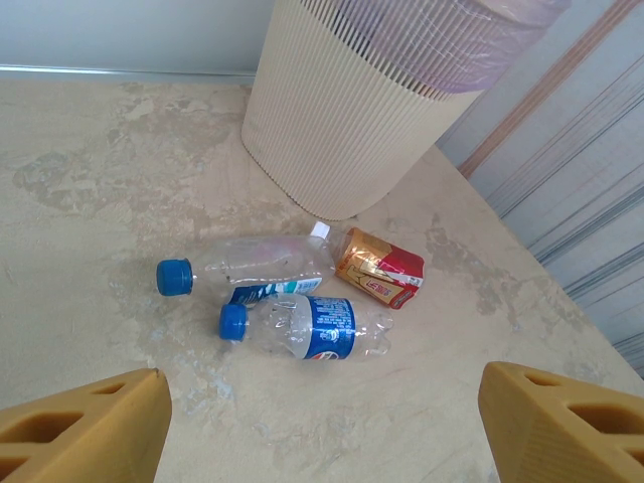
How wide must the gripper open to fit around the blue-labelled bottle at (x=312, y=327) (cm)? 5.4 centimeters.
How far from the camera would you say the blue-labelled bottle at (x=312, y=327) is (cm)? 33.2 centimeters.
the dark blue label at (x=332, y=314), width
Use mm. 39 millimeters.
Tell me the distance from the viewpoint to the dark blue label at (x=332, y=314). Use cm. 34.4 centimeters.
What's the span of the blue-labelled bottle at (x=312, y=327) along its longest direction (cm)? 14.8 centimeters.
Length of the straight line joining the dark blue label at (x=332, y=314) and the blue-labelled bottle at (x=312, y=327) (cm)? 2.3 centimeters.
